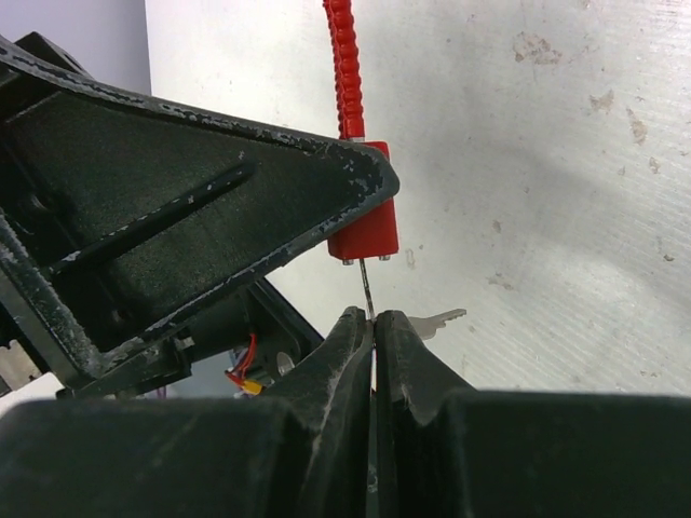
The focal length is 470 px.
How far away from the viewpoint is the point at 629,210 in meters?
0.16

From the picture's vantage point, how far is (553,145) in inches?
7.04

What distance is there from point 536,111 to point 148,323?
0.519 ft

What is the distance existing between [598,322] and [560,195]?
0.05 meters

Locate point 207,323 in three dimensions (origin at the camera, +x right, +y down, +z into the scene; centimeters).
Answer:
(-11.5, 5.4, 40.6)

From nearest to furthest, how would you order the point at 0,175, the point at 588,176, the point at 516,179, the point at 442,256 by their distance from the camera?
the point at 0,175, the point at 588,176, the point at 516,179, the point at 442,256

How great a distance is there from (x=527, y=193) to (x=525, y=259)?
0.03 meters

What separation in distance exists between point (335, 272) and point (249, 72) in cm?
16.7

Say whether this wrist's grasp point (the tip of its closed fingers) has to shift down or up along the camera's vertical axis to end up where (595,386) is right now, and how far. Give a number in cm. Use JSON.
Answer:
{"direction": "down", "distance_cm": 3.6}

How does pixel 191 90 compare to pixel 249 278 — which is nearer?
pixel 249 278

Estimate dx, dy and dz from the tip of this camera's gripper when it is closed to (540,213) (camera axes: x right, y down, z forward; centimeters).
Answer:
(7.3, -3.7, 4.1)

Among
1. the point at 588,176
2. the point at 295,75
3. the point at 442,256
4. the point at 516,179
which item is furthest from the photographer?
the point at 295,75

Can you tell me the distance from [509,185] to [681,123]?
70 mm

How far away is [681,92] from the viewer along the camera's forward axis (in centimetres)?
14.0

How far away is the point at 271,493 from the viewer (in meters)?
0.04

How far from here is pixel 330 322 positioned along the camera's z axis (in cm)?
35.1

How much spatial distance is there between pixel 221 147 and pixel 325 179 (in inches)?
1.02

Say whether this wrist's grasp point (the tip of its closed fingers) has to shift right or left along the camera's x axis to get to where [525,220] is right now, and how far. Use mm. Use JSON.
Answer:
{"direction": "right", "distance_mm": 69}

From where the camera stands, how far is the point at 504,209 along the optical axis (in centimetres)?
20.4

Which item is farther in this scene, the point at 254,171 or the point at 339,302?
the point at 339,302

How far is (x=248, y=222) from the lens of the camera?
0.383 ft

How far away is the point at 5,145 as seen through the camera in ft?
0.36

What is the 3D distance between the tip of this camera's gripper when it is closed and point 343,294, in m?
0.18

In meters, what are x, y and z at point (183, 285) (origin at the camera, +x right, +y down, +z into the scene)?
(-0.039, 0.006, 0.116)

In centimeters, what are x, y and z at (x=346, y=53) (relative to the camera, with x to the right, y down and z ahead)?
(0.0, -6.4, 14.5)

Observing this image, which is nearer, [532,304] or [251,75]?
[532,304]

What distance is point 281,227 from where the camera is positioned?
11.8 centimetres
